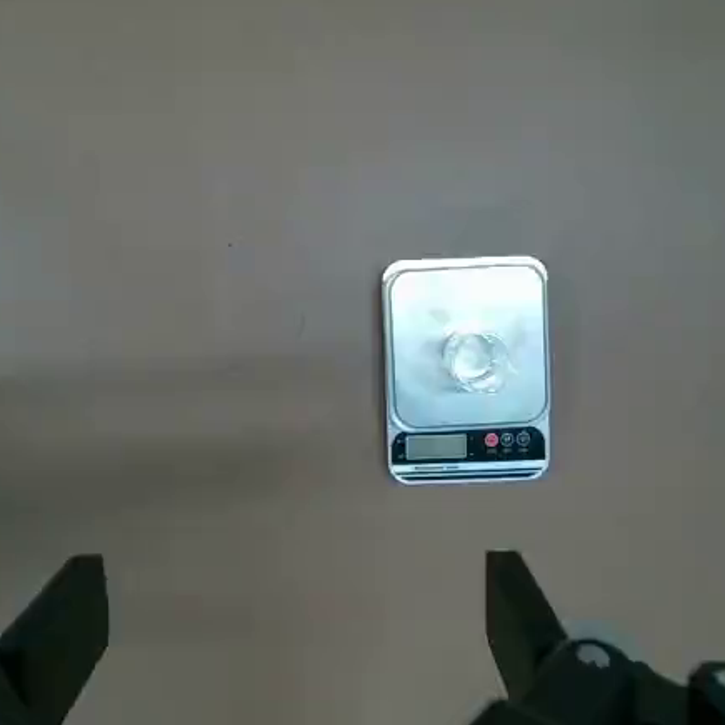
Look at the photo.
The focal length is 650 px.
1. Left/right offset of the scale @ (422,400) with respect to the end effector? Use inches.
3.3 inches right
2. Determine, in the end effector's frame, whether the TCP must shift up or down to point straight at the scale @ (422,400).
down
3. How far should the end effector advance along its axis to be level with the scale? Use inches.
16.5 inches
